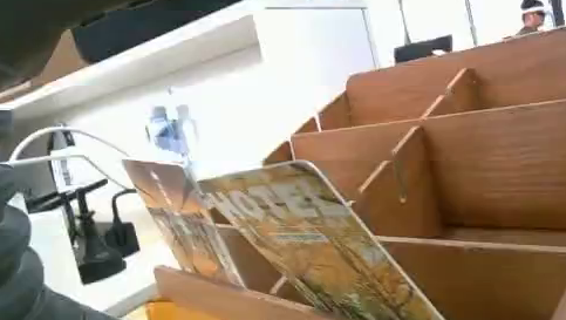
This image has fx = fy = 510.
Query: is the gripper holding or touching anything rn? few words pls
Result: nothing that I can see
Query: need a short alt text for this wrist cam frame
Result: Printed cards in a wooden divided organizer
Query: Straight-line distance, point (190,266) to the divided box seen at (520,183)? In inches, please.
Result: 5.6 inches
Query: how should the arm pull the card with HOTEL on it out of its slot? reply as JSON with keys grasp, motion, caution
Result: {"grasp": "pinch the exposed upper edge across the card's thin side", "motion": "pull out along the card's tilt, keeping it in line with the slot", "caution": "use light force so it doesn't bend, and avoid hitting the dividers or the card beside it"}
